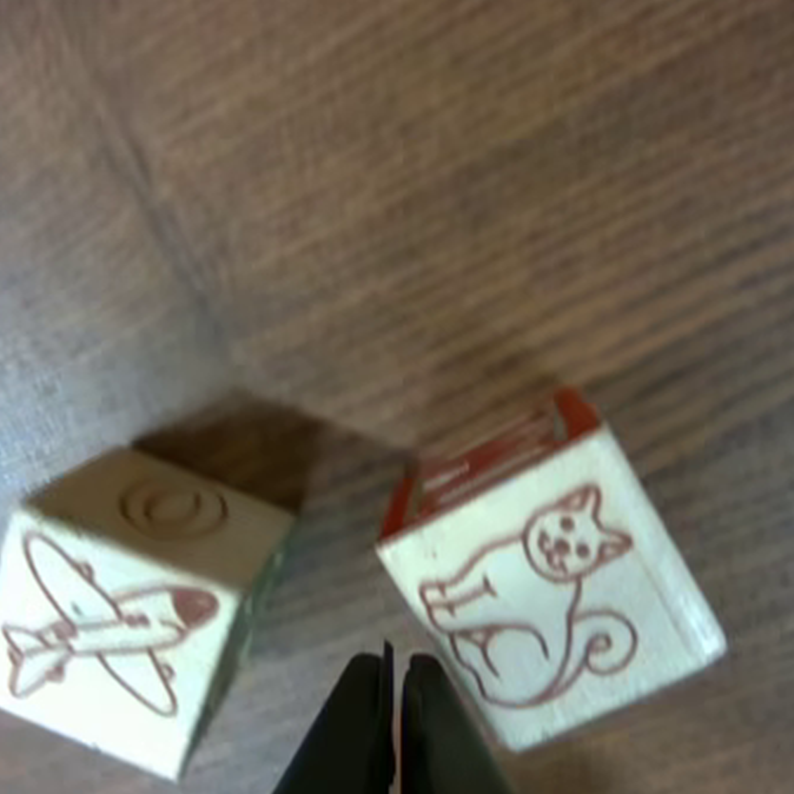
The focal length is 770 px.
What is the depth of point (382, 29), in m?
0.105
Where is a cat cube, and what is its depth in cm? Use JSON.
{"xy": [526, 550], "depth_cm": 8.5}
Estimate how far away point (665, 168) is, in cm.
10.5
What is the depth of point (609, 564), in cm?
8.5
